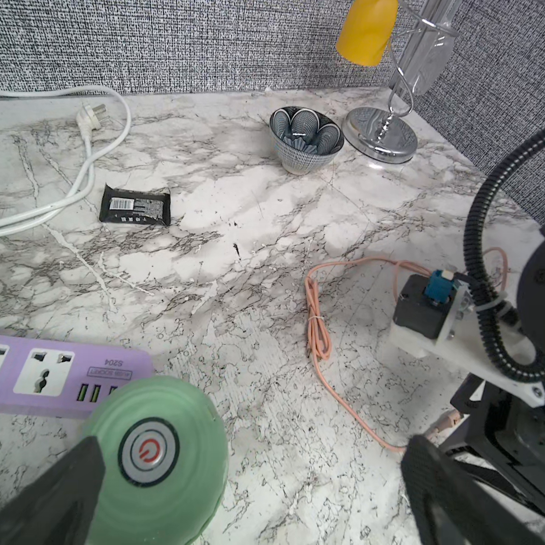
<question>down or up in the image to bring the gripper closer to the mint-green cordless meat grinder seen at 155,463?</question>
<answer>down</answer>
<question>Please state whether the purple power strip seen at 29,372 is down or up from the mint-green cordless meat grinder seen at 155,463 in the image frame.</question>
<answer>up</answer>
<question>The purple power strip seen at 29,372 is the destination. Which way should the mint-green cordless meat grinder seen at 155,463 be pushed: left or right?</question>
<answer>left</answer>
